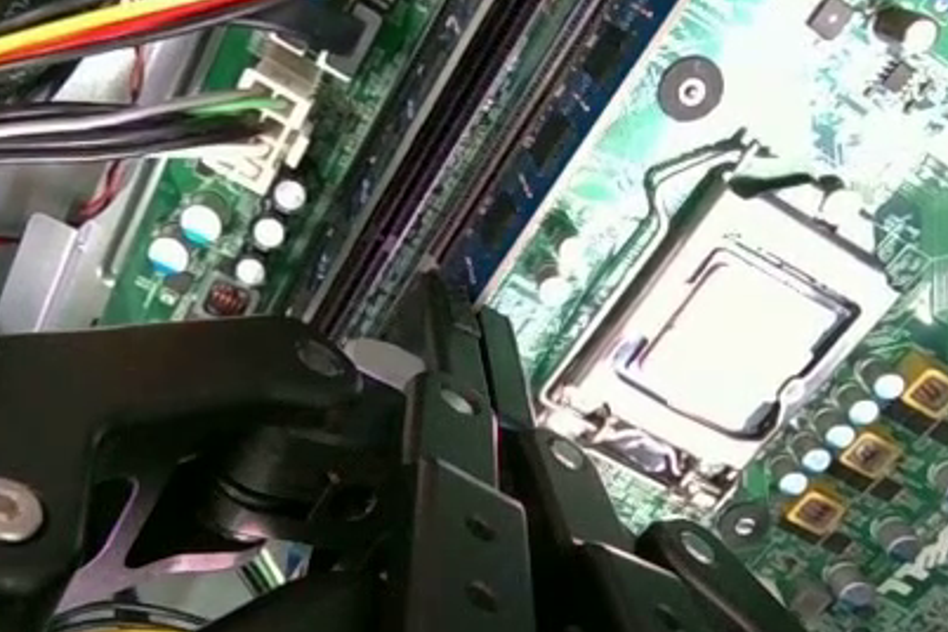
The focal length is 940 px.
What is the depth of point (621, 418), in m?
0.205
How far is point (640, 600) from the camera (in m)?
0.095
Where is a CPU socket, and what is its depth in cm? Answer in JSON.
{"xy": [748, 307], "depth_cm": 18.9}
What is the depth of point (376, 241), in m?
0.184
